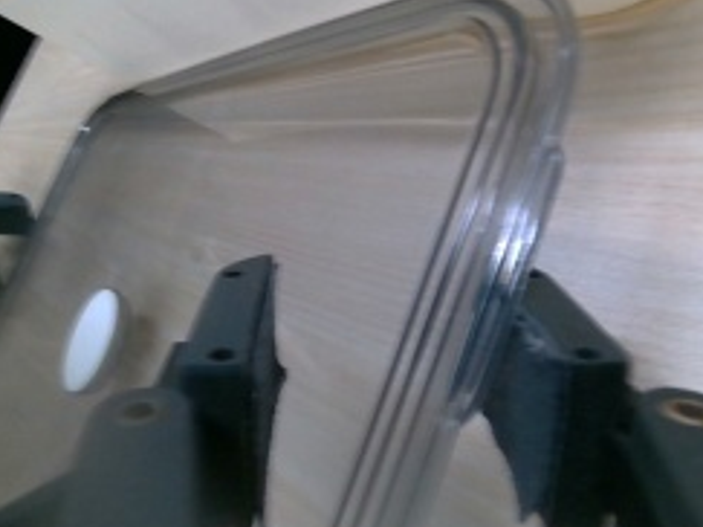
(1) What depth would a depth sensor at the camera report for the spot at 606,305?
(A) 8 inches
(B) 4 inches
Solution: B
(2) What distance is the spot at 215,207 from the camera at?
(A) 8 inches
(B) 18 inches
Solution: A
(3) Does the spot at 620,479 appear deeper in the image than the spot at 637,227?
(A) Yes
(B) No
Solution: B
(4) What is the distance between the spot at 53,30 and the spot at 215,207, measured point to point?
(A) 2 inches
(B) 5 inches
Solution: B
